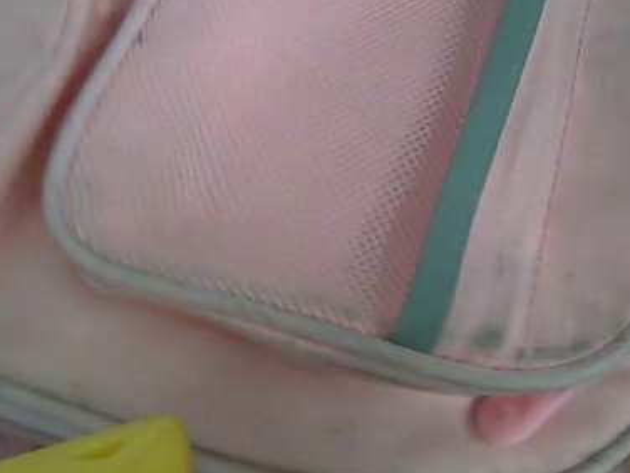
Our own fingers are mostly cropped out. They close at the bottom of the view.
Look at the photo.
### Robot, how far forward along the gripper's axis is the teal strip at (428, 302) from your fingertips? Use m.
0.058 m.

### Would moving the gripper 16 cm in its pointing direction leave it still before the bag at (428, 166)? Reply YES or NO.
NO.

